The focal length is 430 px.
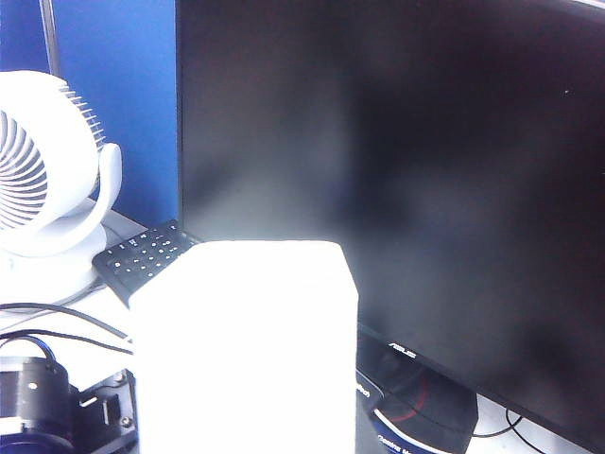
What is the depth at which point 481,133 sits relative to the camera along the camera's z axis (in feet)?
1.043

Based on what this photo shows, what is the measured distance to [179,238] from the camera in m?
0.701

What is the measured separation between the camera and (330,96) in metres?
0.358

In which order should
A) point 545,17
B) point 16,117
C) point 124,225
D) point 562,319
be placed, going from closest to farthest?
point 545,17 → point 562,319 → point 16,117 → point 124,225

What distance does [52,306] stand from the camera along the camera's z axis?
59.5 centimetres

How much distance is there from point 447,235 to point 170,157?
0.490 metres

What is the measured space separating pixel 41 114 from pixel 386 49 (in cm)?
42.5

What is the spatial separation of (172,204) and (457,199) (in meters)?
0.545

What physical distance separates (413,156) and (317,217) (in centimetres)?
12.3

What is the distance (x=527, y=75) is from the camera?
0.284m

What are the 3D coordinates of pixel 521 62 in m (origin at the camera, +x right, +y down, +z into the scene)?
(0.139, -0.106, 0.282)

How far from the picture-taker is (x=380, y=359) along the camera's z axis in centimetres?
56.3

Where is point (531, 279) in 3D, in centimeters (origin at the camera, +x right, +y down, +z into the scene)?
(18.7, 4.5, 36.2)

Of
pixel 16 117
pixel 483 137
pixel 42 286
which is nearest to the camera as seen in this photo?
pixel 483 137

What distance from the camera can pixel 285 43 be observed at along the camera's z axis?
1.156 ft

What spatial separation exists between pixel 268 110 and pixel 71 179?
0.313m

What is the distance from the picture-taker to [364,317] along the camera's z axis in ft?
1.582

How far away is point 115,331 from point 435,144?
477 mm

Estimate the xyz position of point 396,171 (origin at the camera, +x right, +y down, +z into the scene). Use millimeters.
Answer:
(76, -46, 367)

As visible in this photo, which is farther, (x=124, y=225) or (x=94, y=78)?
(x=124, y=225)

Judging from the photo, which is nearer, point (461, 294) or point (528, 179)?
point (528, 179)

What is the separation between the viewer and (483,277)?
1.256 feet

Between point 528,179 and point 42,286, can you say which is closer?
point 528,179
